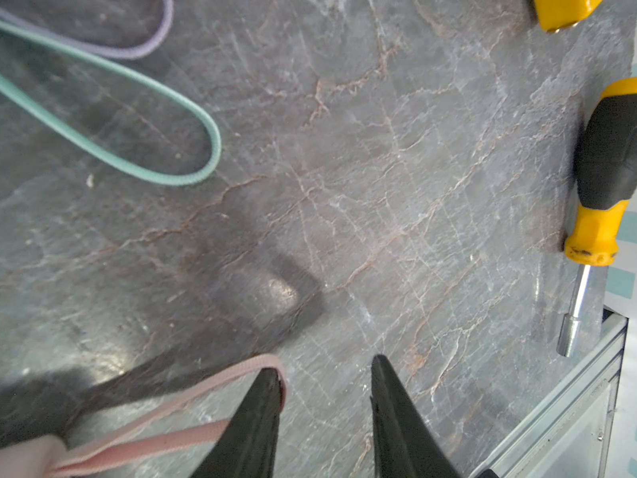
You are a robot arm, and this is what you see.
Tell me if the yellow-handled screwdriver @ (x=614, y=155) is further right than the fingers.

Yes

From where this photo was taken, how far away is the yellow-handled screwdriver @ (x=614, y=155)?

6.0 inches

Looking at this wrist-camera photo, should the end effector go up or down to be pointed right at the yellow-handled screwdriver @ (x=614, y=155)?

Up

